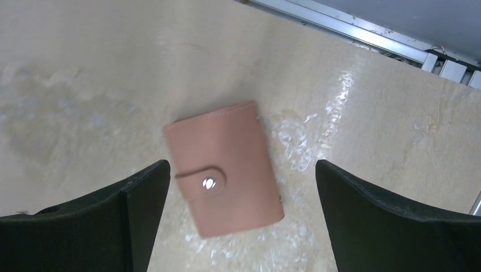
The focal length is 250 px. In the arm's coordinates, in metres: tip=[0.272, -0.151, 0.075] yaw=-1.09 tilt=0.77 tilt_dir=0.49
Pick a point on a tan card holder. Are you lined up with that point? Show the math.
Tan card holder: pixel (216, 140)
Going straight down, the gripper lands at: (244, 149)
Offset right in the picture ≈ -0.023 m
Offset up in the picture ≈ 0.008 m
Picture right, in the arm's axes = (cos(yaw), sin(yaw)) = (cos(-1.09), sin(-1.09)) = (0.462, -0.887)
Picture up, in the arm's axes = (-sin(yaw), cos(yaw)) = (0.887, 0.462)
Move = offset right × picture right + offset up × picture up = -0.023 × (0.462, -0.887) + 0.008 × (0.887, 0.462) = (-0.004, 0.024) m
Goal = tip + move = (0.272, -0.151) + (-0.004, 0.024) = (0.268, -0.127) m
Distance to move = √((-0.004)² + 0.024²) = 0.024 m
Lined up (within 0.02 m)? 0.024 ≥ 0.02, so no
